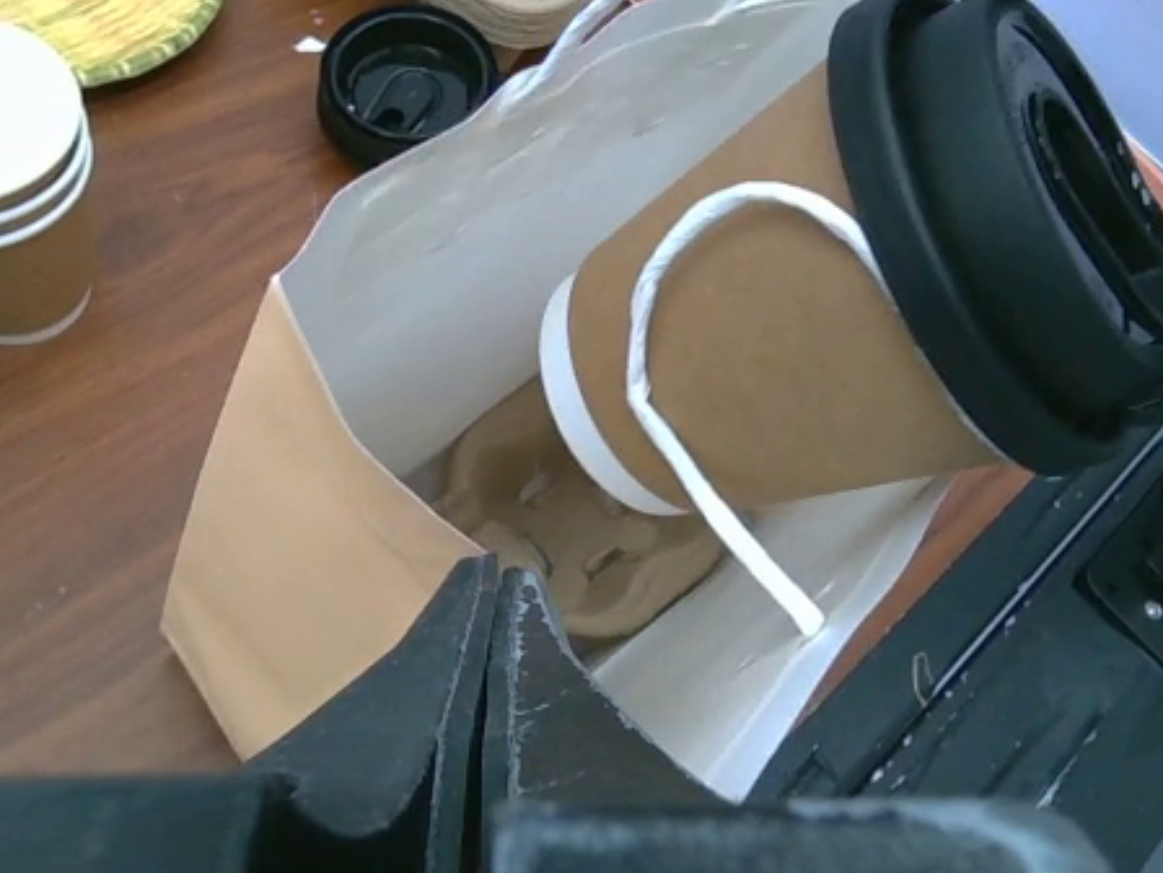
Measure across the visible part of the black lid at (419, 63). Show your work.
Physical span ≈ 9.3 cm
Endpoints: (319, 114), (479, 34)
Apparent span = sqrt((479 - 319)^2 + (114 - 34)^2) = 179 px
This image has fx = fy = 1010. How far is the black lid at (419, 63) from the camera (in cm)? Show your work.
Distance = focal length * physical span / apparent span = 1010 * 9.3 / 179 = 52.5 cm
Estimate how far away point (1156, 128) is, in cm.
75.4
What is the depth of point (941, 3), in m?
0.163
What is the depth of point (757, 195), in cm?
15.9
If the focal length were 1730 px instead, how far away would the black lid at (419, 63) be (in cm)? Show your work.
Distance = focal length * physical span / apparent span = 1730 * 9.3 / 179 = 89.9 cm
